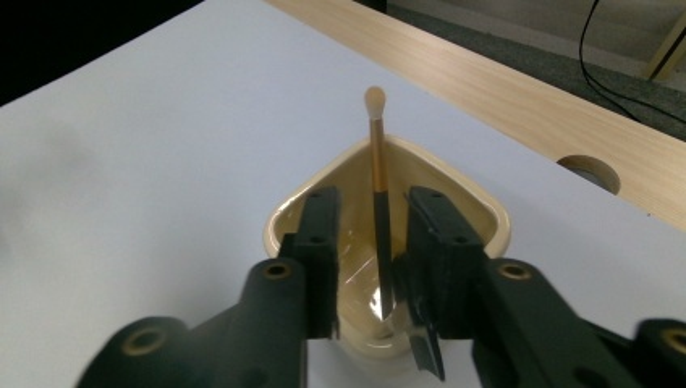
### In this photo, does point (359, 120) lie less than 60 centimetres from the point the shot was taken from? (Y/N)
Y

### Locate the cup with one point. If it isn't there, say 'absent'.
(476, 212)

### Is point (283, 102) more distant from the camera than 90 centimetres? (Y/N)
N

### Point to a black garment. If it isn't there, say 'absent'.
absent

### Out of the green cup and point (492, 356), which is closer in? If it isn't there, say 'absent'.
absent

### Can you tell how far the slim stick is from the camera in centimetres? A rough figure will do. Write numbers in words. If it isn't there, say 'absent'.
seventeen centimetres

